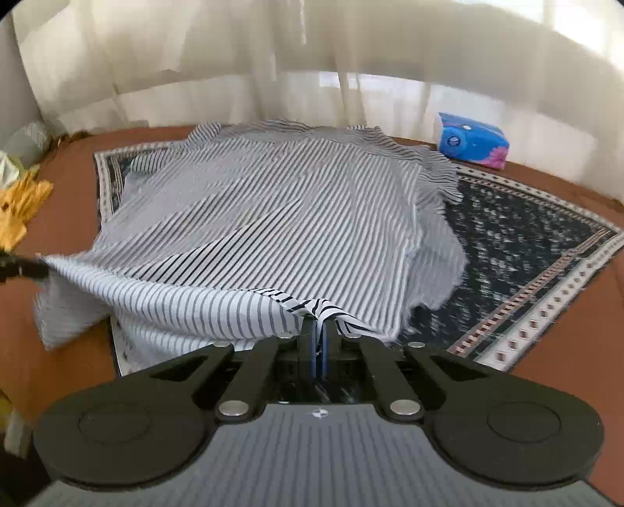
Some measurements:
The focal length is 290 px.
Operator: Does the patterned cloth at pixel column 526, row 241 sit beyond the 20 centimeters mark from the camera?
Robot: yes
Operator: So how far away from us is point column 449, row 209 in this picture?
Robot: About 34.7 centimeters from the camera.
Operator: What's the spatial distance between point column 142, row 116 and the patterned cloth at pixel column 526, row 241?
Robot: About 85.7 centimeters apart.
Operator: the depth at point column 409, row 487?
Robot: Somewhere near 3.4 centimeters.
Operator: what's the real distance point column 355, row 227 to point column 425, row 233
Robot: It's about 8.2 centimeters.
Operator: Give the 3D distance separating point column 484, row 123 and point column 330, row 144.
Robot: Straight line: 30.0 centimeters.
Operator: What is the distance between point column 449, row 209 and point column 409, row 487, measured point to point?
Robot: About 36.4 centimeters, straight-line.
